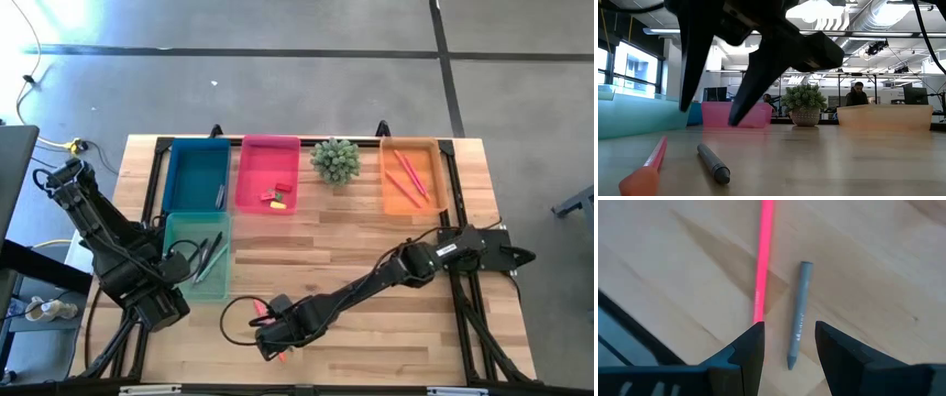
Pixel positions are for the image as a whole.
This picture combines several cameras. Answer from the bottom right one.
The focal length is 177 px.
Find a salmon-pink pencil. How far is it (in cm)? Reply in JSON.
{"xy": [763, 260], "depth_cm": 13.2}
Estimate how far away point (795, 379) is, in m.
0.152
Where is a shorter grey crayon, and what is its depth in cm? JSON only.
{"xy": [799, 317], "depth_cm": 13.5}
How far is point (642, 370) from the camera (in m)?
0.036
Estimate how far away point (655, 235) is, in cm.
15.7
